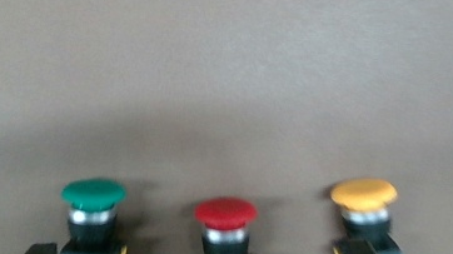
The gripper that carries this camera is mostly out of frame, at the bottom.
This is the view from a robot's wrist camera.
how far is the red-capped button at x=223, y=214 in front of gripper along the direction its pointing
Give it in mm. The red-capped button at x=223, y=214 is 124 mm ahead.
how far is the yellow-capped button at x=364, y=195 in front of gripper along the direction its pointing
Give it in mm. The yellow-capped button at x=364, y=195 is 121 mm ahead.
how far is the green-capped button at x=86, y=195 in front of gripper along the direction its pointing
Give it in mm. The green-capped button at x=86, y=195 is 122 mm ahead.
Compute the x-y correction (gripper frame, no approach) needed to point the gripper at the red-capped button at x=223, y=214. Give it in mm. Shift 6 mm right and 40 mm down.
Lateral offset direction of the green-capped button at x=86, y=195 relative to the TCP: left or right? Easy: left.
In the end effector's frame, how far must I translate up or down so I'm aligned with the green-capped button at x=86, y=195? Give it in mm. Move 27 mm down.
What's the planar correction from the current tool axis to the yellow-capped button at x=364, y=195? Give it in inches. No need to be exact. You'd move 4 in right and 1 in down.
